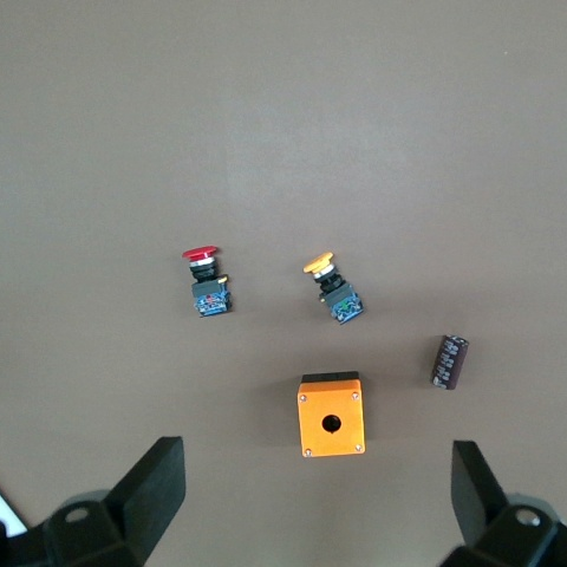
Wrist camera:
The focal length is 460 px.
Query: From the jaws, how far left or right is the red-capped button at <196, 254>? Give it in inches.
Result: 6.4 inches left.
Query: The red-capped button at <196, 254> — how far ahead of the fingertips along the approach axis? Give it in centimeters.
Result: 36.4 centimeters.
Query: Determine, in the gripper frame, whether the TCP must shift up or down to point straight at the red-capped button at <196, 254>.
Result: Up.
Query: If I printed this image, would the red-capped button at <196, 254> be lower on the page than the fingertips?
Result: No.
